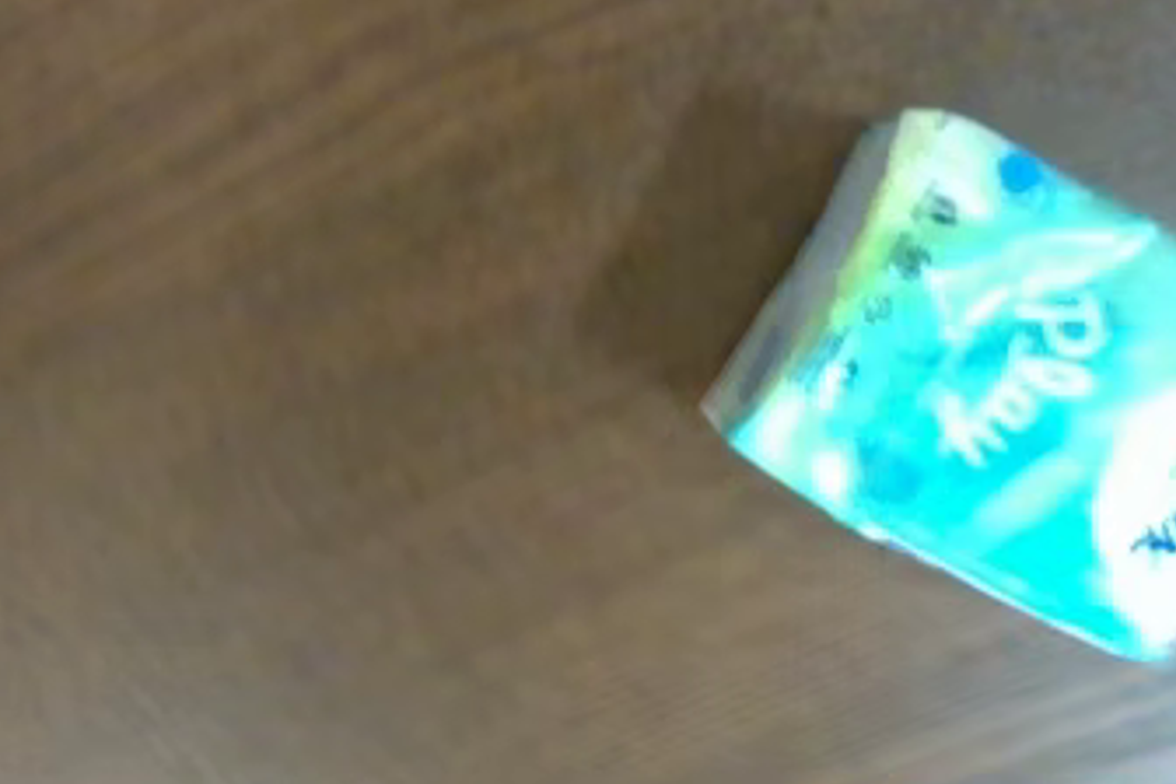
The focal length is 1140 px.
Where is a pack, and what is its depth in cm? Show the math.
Position in the image: (1041, 421)
Opposite edges: (933, 565), (1142, 217)
Size in the image = √((1142 - 933)² + (565 - 217)²) = 406 px
True size ≈ 5.4 cm
Depth = focal length · true size / size in the image = 1140 · 5.4 / 406 = 15.2 cm
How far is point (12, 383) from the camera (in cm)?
19.3
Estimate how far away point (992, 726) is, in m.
0.197
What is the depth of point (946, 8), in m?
0.170
